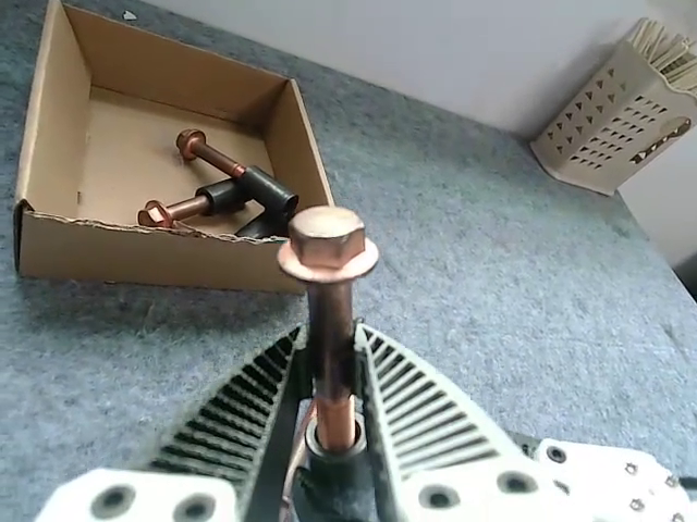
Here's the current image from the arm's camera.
For the copper bolt @ [328, 246] versus pixel [43, 439], closer to the camera is the copper bolt @ [328, 246].
Between pixel [19, 504] and pixel [5, 177], the one closer to the camera is pixel [19, 504].
From the viewpoint of this photo, pixel [367, 139] is 45.4 cm away.
From where the picture was taken, pixel [574, 392] is about 37.9 cm away.
Between pixel [595, 147] and pixel [280, 463], the nearer to the camera turns out to be pixel [280, 463].
